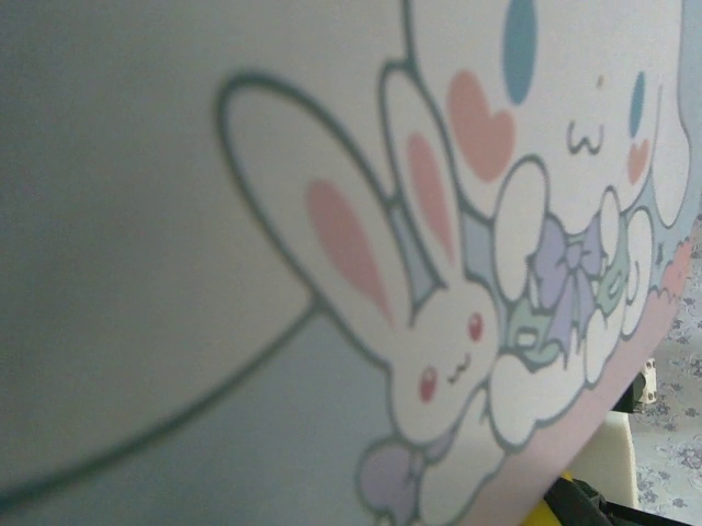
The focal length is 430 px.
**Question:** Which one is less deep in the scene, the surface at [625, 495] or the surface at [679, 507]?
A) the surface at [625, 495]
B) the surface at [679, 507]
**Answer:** A)

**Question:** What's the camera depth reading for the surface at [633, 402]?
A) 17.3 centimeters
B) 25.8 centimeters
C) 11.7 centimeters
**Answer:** A)

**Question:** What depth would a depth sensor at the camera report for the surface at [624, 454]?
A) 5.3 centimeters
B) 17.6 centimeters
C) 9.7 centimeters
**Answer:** B)

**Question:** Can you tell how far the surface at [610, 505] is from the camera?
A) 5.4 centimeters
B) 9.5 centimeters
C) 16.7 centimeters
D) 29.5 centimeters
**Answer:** C)

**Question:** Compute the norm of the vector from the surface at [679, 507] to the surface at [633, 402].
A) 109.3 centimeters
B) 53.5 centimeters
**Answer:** B)

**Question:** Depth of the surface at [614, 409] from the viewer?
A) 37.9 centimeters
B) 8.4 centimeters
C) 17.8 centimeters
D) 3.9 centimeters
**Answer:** C)

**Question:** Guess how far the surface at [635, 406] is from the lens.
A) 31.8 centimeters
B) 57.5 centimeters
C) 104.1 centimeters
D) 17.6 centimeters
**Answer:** D)

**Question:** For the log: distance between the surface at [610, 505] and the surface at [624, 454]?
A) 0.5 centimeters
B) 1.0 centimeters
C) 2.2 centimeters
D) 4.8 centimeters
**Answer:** C)

